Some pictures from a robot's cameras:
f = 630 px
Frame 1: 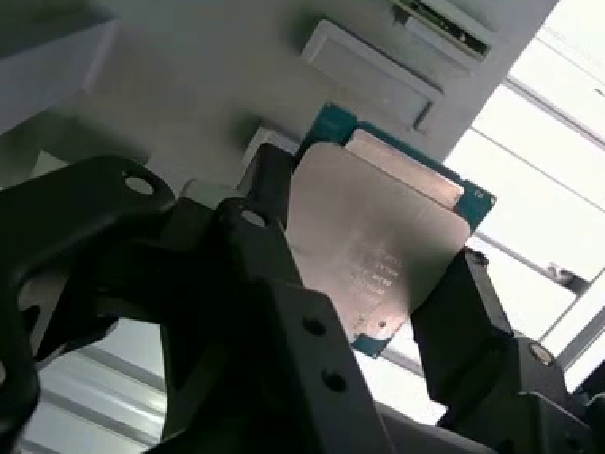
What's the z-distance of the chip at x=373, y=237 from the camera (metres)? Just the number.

0.141

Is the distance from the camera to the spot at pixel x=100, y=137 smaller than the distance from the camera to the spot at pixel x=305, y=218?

No

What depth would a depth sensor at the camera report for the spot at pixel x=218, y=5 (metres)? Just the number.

0.245

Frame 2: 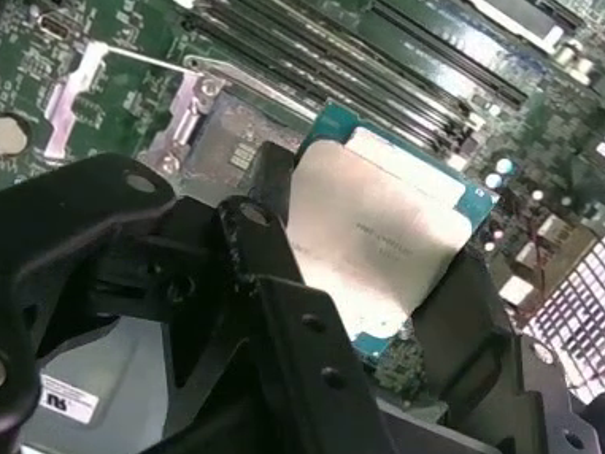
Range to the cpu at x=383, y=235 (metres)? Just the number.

0.143

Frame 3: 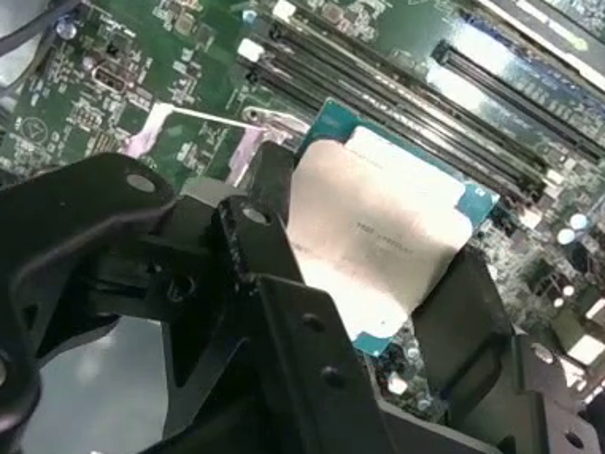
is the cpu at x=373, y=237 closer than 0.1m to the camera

No

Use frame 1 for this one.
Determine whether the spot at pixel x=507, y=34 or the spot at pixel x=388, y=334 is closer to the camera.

spot at pixel x=388, y=334

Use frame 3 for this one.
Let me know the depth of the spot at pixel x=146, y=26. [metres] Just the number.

0.280

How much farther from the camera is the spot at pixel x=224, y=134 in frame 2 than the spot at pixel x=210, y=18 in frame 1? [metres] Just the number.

0.077

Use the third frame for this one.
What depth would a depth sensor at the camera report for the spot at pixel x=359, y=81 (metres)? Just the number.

0.284

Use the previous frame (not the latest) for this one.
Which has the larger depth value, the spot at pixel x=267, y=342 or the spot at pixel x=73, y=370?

spot at pixel x=73, y=370

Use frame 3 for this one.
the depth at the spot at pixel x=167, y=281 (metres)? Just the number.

0.106

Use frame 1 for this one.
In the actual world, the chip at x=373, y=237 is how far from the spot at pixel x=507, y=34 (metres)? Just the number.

0.142

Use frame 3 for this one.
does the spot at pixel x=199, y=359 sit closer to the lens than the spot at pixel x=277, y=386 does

No

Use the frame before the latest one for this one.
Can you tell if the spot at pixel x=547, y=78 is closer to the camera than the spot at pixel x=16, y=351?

No

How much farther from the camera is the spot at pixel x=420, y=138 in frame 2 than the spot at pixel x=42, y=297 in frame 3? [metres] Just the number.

0.237

